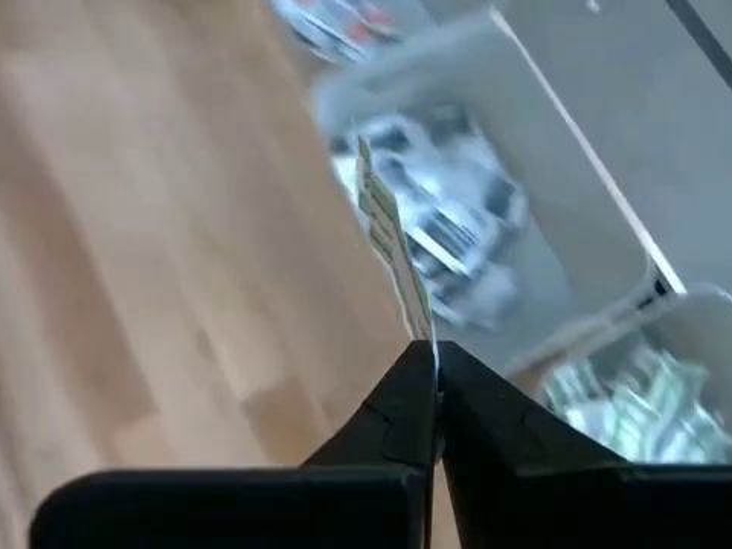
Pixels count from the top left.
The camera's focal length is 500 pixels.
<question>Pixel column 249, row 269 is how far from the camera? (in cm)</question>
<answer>33.7</answer>
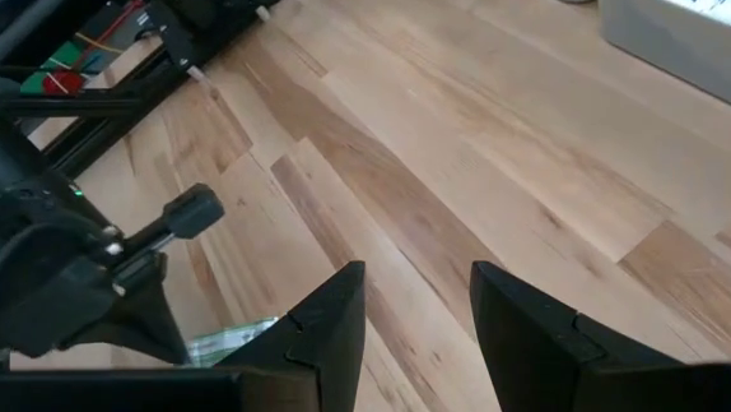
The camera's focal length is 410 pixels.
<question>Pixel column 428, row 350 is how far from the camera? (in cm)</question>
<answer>24.5</answer>
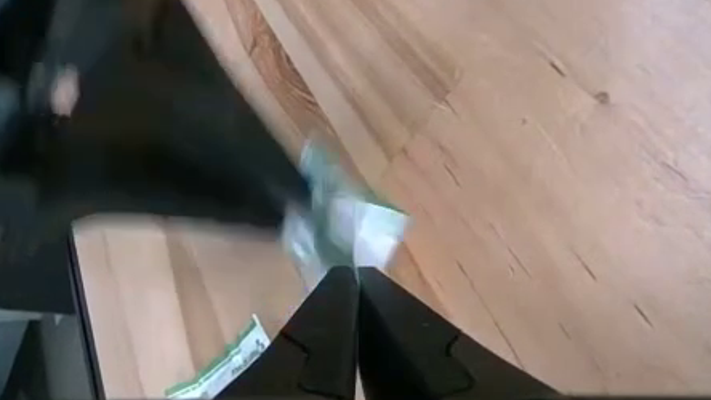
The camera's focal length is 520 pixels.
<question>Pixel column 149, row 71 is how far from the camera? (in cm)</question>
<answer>14.3</answer>
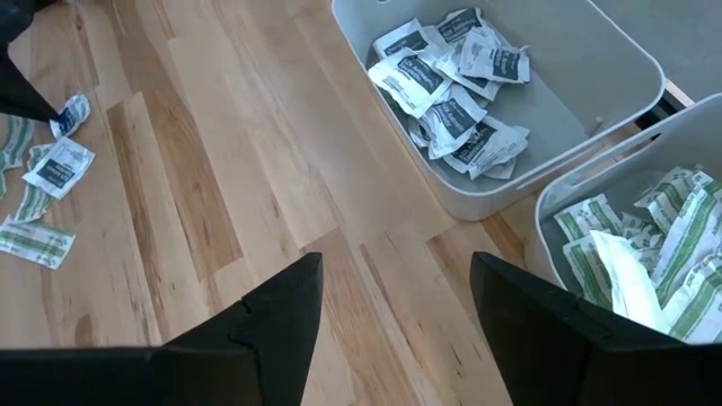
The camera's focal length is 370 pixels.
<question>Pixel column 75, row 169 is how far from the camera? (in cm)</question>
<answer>36.9</answer>
